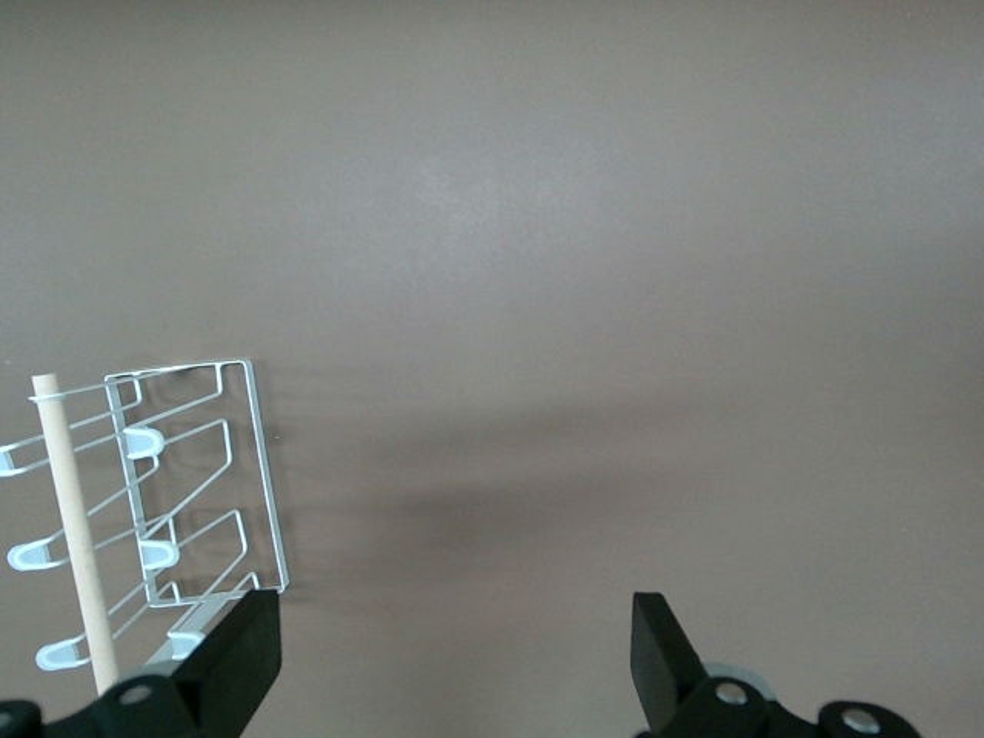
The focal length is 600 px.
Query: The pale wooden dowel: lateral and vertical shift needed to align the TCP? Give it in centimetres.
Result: Jog 27.0 cm to the left and 3.9 cm up.
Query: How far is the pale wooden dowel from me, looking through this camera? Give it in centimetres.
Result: The depth is 36.7 cm.
